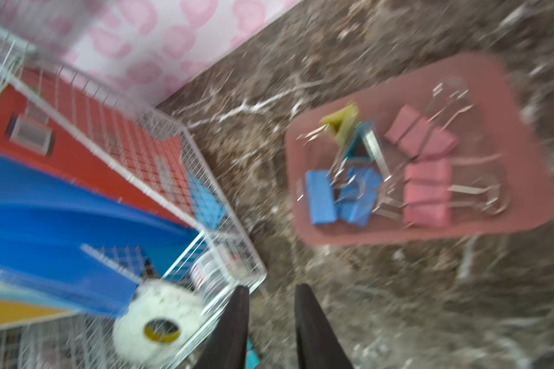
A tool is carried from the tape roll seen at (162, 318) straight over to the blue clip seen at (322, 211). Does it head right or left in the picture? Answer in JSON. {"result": "right"}
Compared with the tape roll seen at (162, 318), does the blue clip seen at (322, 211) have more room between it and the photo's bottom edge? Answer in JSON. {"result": "yes"}
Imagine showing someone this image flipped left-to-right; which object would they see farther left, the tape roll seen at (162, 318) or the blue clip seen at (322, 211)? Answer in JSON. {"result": "the blue clip"}
